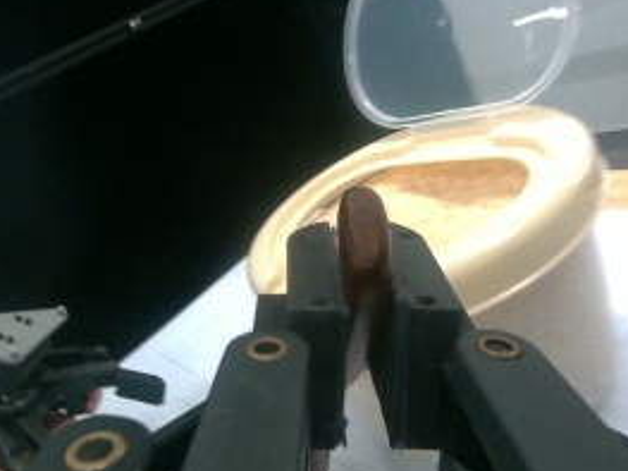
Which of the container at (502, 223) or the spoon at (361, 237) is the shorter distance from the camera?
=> the spoon
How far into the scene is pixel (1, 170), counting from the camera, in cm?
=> 105.9 centimetres
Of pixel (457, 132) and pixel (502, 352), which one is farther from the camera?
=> pixel (457, 132)
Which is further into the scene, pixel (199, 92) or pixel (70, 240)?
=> pixel (199, 92)
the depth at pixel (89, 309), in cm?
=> 119.2 centimetres
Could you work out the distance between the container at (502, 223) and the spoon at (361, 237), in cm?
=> 15.0 centimetres
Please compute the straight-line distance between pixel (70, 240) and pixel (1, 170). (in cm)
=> 20.1 centimetres
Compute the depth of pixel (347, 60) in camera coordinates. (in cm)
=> 37.5 centimetres
